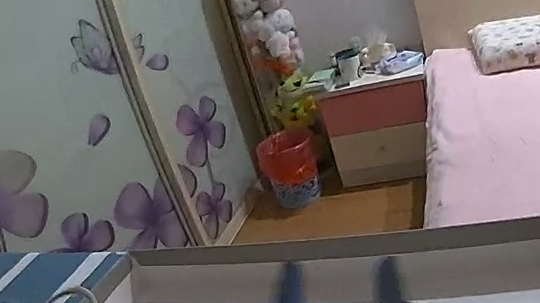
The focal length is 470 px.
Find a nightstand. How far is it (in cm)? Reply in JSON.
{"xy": [375, 117], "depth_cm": 190.3}
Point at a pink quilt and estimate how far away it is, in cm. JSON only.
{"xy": [535, 141], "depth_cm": 107.2}
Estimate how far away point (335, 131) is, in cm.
197.3
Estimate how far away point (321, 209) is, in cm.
196.1
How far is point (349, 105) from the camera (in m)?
1.911
